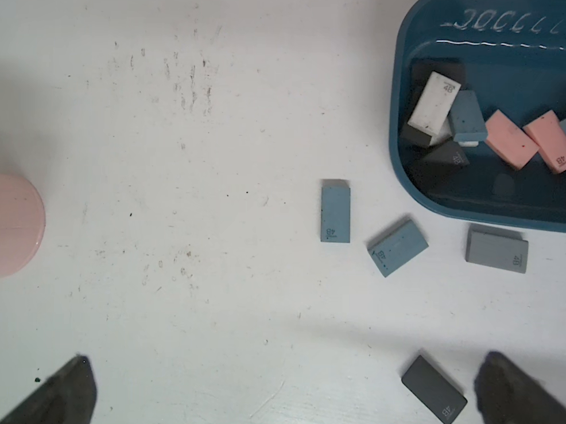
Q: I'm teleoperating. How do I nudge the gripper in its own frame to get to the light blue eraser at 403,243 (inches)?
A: right 3.8, down 4.6 and forward 7.6
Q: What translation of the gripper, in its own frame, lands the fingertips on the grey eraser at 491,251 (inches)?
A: right 6.5, down 4.6 and forward 7.3
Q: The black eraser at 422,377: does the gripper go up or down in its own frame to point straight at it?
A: down
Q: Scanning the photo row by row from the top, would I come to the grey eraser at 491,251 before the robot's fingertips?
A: yes
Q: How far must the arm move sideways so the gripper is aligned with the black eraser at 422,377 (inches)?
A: right 4.2
